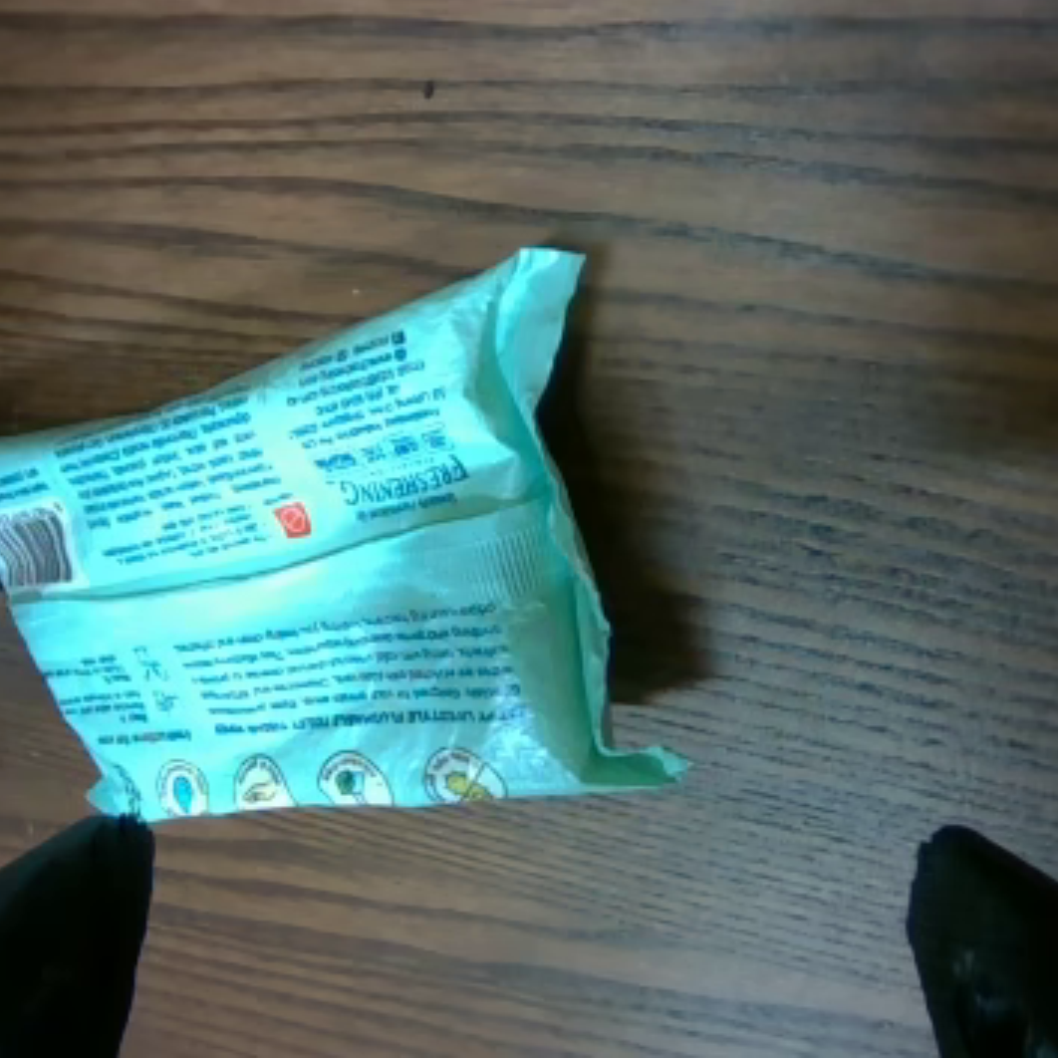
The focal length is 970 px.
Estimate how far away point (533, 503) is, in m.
0.126
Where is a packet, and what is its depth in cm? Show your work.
Pixel: (288, 551)
Edges: (260, 368), (350, 801)
Size in the image = sqrt((350 - 260)^2 + (801 - 368)^2) = 442 px
True size ≈ 6.7 cm
Depth = focal length * true size / size in the image = 970 * 6.7 / 442 = 14.7 cm
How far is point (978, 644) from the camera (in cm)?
13.5
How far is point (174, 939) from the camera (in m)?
0.233
